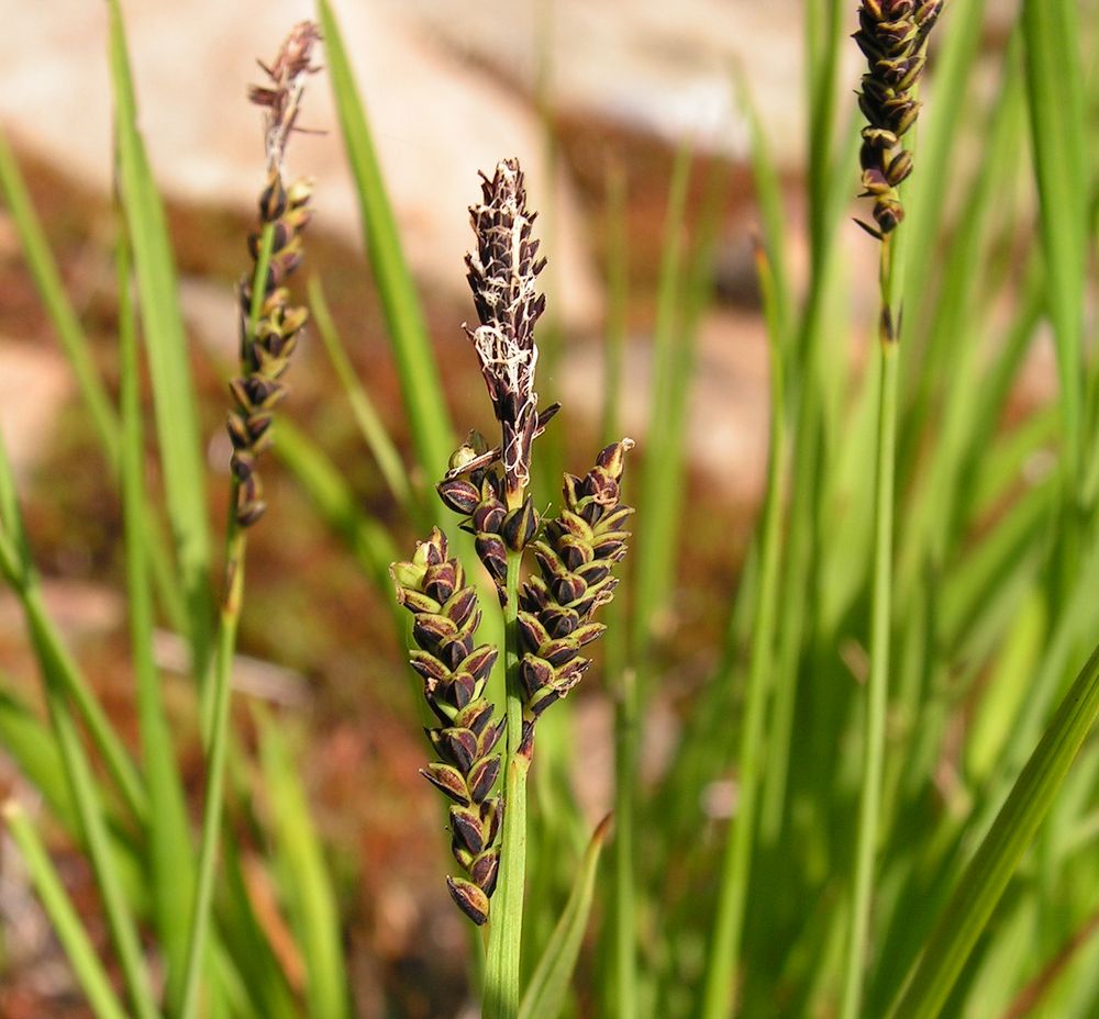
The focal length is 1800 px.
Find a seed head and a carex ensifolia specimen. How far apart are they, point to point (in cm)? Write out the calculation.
Seed head: pixel (508, 314), depth ~ 8.8 cm
Carex ensifolia specimen: pixel (525, 607), depth ~ 9.1 cm
Offset across the image ~ 1.5 cm
Depth offset = 9.1 - 8.8 = 0.3 cm
Straight-line distance = sqrt(offset across the image**2 + depth offset**2) = sqrt(1.5**2 + 0.3**2) = 1.5 cm
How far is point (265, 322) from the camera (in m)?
0.111
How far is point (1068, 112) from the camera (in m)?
0.127
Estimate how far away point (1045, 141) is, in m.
0.128
